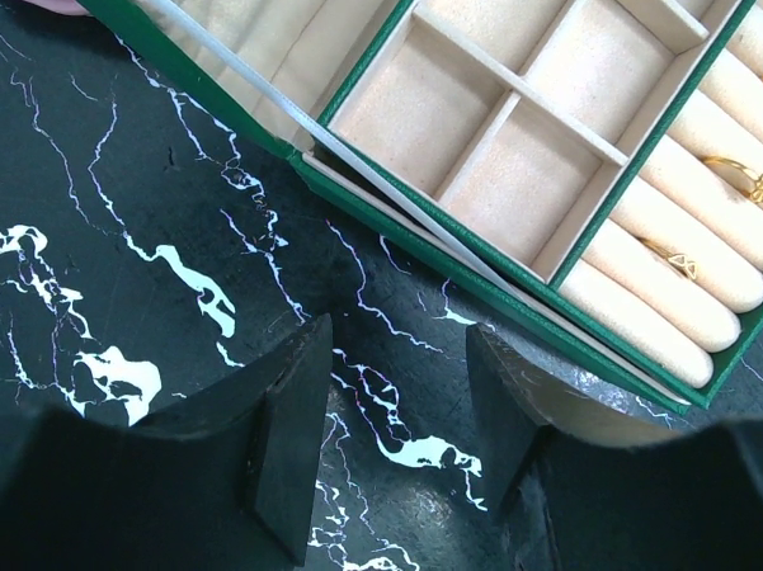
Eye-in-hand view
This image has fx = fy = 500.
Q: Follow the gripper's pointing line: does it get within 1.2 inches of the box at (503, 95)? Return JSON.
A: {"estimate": false}
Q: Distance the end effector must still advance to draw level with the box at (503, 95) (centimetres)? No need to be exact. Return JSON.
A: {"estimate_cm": 6}
